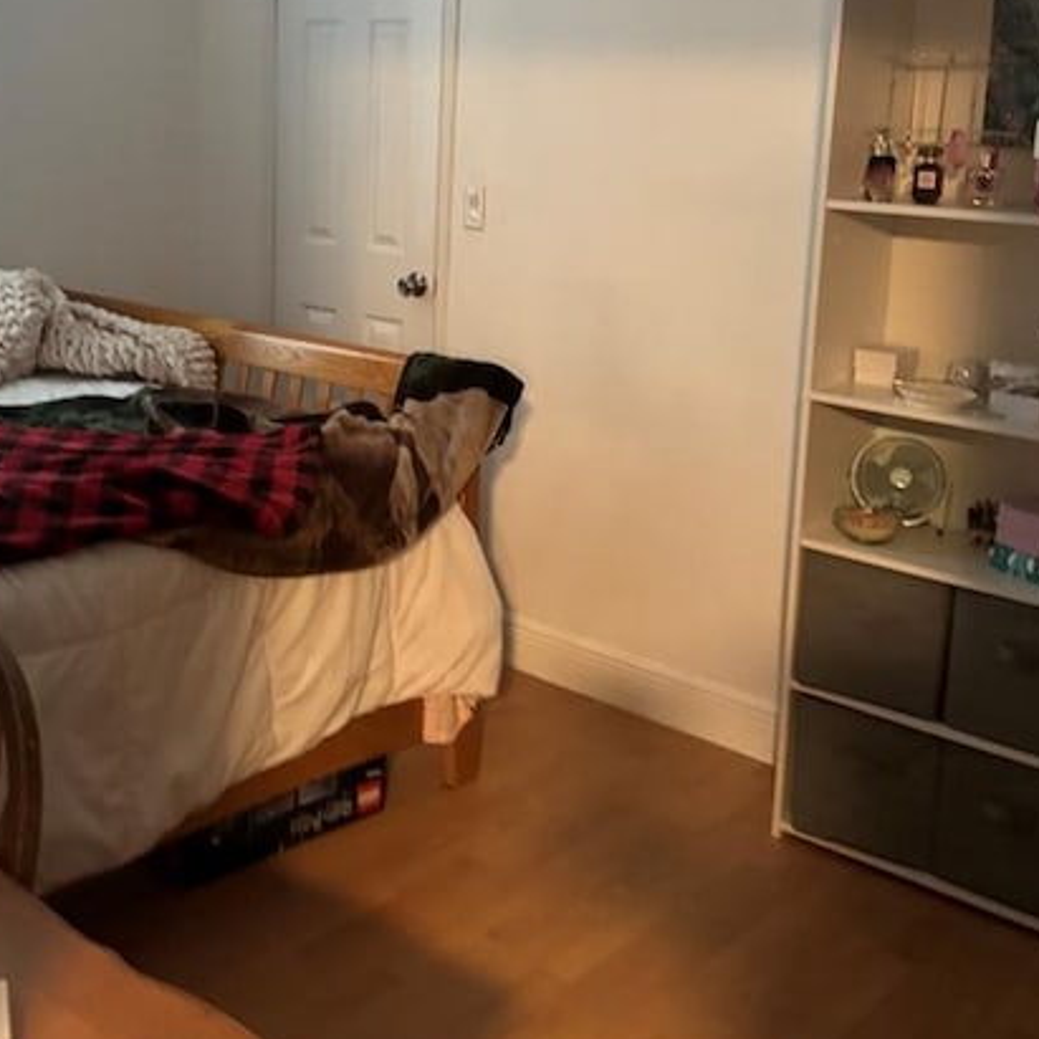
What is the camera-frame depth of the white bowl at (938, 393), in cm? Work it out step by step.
Edges: (895, 386), (981, 404)
Actual size across the line of sight ≈ 16.5 cm
Size in pixels = sqrt((981 - 895)^2 + (404 - 386)^2) = 88 px
Focal length ≈ 1500 px
Distance = focal length * actual size / size in pixels = 1500 * 16.5 / 88 = 281.2 cm
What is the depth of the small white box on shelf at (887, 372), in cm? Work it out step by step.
Edges: (850, 369), (917, 369)
Actual size across the line of sight ≈ 13.2 cm
Size in pixels = 917 - 850 = 67 px
Distance = focal length * actual size / size in pixels = 1500 * 13.2 / 67 = 295.5 cm
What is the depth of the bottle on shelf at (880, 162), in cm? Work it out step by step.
Edges: (885, 130), (877, 203)
Actual size across the line of sight ≈ 14.0 cm
Size in pixels = sqrt((885 - 877)^2 + (203 - 130)^2) = 73 px
Distance = focal length * actual size / size in pixels = 1500 * 14.0 / 73 = 287.7 cm
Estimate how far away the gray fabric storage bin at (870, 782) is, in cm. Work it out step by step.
Edges: (785, 763), (936, 805)
Actual size across the line of sight ≈ 30.1 cm
Size in pixels = sqrt((936 - 785)^2 + (805 - 763)^2) = 157 px
Distance = focal length * actual size / size in pixels = 1500 * 30.1 / 157 = 287.6 cm
